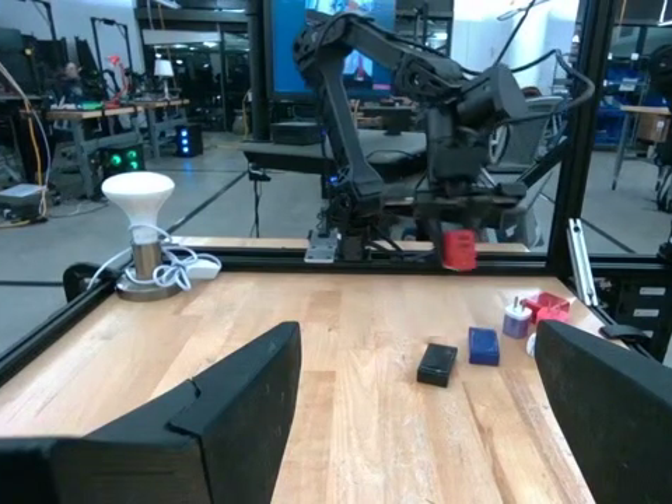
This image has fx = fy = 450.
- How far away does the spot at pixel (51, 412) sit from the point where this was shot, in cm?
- around 46.0 centimetres
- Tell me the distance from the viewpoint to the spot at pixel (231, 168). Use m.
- around 5.146 metres
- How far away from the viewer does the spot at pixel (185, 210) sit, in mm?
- around 3788 millimetres
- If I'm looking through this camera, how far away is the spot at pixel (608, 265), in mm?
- around 756 millimetres
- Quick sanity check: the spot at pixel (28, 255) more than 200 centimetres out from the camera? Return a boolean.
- true
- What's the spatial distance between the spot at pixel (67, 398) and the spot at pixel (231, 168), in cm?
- around 486.5 centimetres
